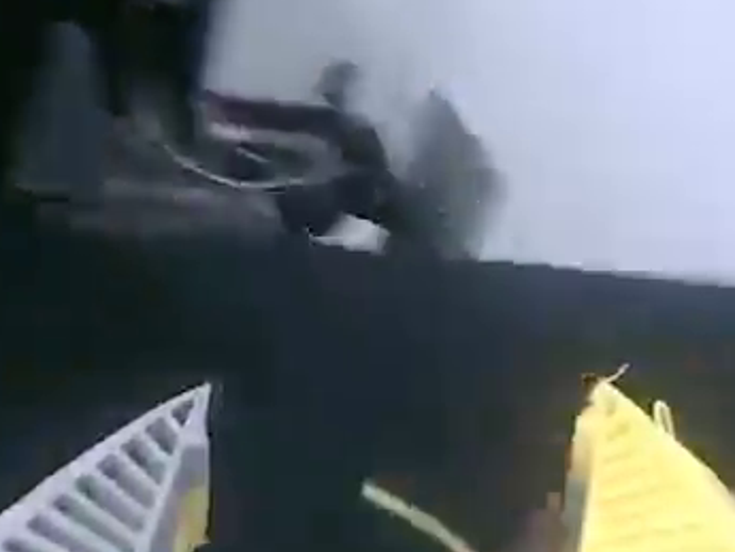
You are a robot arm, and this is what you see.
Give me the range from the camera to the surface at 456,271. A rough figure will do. ~23 inches
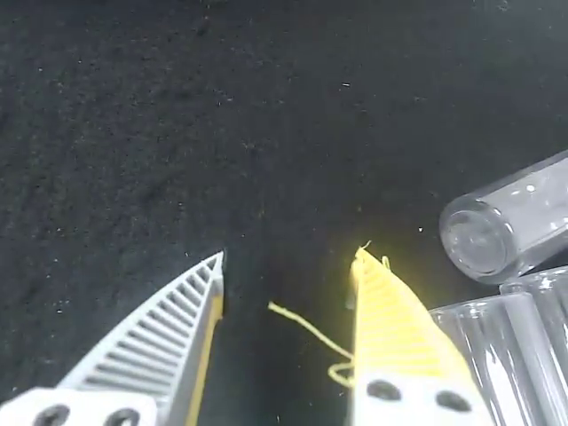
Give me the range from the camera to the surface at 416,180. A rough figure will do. ~8 inches
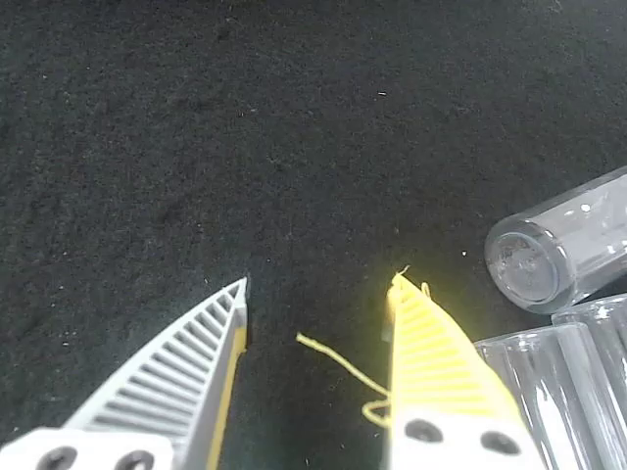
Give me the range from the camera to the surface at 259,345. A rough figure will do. ~7 inches
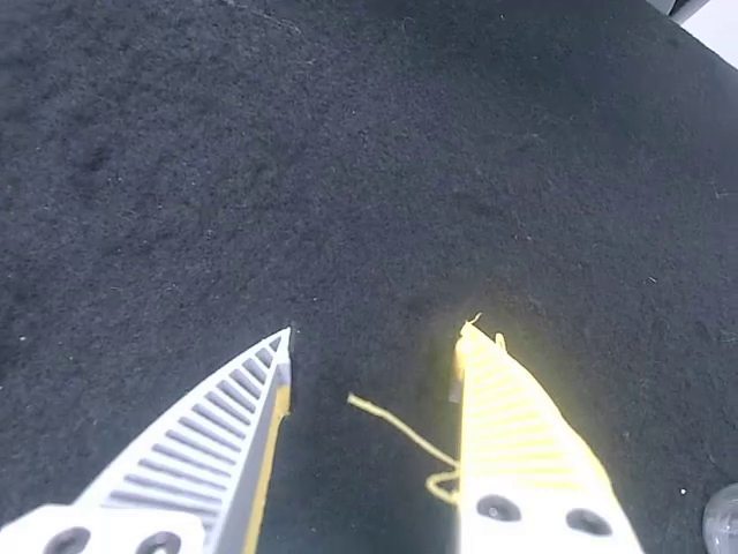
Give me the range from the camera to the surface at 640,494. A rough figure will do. ~8 inches
